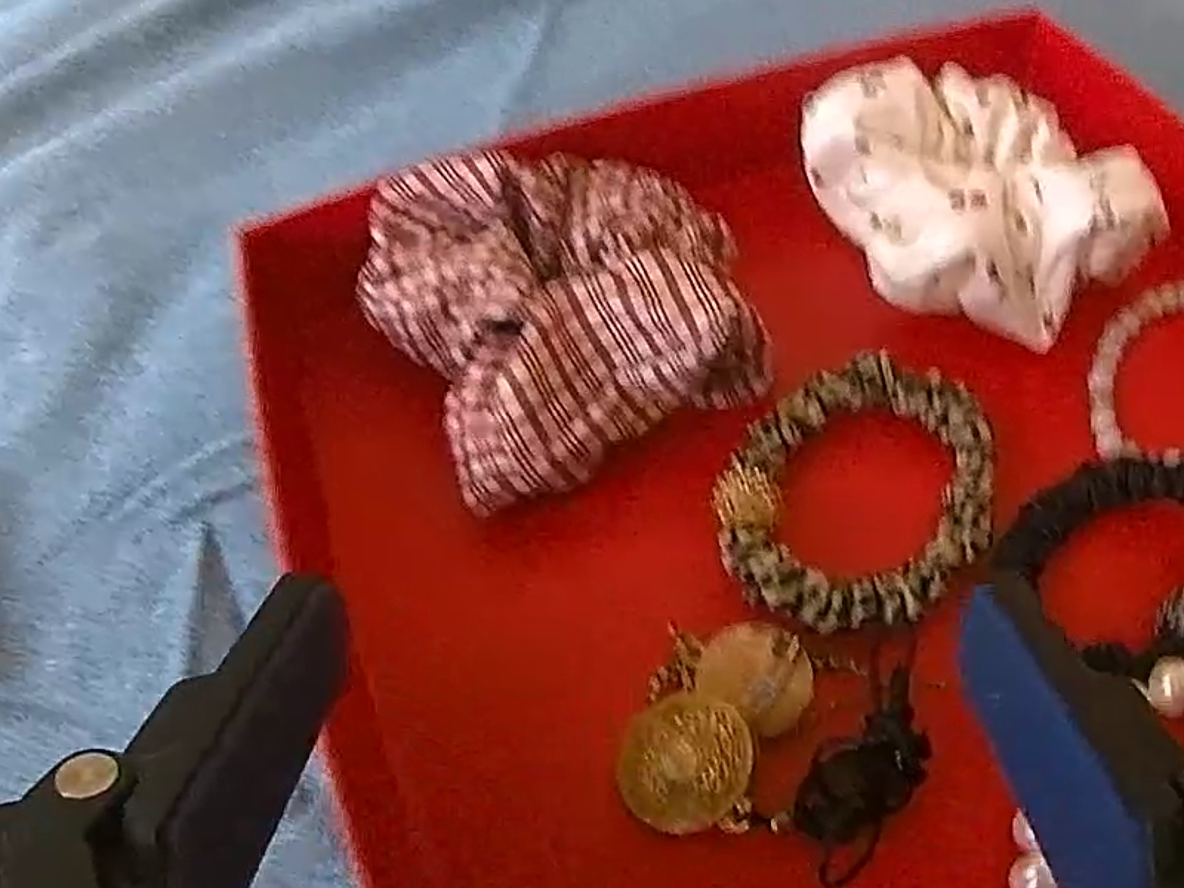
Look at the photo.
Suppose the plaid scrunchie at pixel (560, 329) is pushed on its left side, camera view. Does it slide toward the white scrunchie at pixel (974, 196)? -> yes
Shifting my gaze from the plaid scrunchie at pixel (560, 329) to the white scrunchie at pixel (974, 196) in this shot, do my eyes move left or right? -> right
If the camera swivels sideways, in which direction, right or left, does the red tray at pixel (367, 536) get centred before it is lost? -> left
